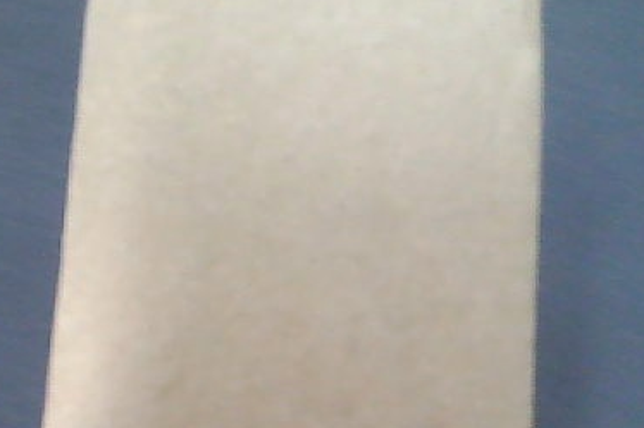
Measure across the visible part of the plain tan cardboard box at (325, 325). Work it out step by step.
True size ~ 4.7 cm
Opposite edges: (57, 317), (530, 332)
Apparent size = sqrt((530 - 57)**2 + (332 - 317)**2) = 473 px
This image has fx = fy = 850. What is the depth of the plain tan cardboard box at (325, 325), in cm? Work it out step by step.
Depth = focal length * true size / apparent size = 850 * 4.7 / 473 = 8.4 cm
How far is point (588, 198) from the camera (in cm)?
32.5
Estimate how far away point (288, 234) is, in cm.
8.4
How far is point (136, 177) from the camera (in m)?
0.087
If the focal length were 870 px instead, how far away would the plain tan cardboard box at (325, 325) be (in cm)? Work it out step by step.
Depth = focal length * true size / apparent size = 870 * 4.7 / 473 = 8.6 cm
